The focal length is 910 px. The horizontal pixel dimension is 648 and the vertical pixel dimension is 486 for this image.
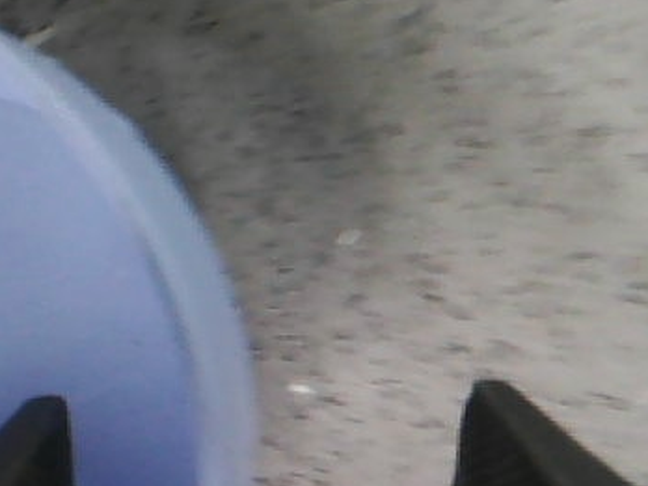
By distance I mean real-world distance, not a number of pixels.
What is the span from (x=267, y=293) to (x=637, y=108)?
81mm

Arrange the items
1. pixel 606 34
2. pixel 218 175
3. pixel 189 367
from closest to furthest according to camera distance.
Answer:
pixel 189 367 < pixel 606 34 < pixel 218 175

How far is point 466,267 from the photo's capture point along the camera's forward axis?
0.600 feet

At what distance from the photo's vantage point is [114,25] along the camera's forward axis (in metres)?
0.194

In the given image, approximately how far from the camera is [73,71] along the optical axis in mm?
197

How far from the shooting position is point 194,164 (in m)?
0.194

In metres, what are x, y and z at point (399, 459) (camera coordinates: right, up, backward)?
(0.015, -0.044, -0.190)

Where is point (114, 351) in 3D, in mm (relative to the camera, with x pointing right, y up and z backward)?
(-45, -23, -192)

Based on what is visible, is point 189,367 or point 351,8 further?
point 351,8

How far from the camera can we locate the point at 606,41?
173 mm

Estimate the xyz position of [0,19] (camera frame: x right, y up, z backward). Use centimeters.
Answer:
(-7.2, 5.0, -19.9)

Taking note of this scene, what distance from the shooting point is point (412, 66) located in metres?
0.181

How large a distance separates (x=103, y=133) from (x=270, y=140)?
0.066 metres

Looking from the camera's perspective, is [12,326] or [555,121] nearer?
[555,121]

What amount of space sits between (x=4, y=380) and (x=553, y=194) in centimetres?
12.3

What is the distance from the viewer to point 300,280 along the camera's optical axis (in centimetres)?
19.1

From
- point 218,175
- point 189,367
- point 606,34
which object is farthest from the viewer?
point 218,175

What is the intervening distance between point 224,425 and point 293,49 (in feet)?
0.293

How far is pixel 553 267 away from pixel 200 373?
0.085 metres

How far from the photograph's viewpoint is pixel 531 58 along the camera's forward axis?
17.6 cm

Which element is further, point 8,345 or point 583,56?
point 8,345

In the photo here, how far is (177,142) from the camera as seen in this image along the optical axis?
0.194 m

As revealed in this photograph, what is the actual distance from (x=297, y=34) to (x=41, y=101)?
77 mm
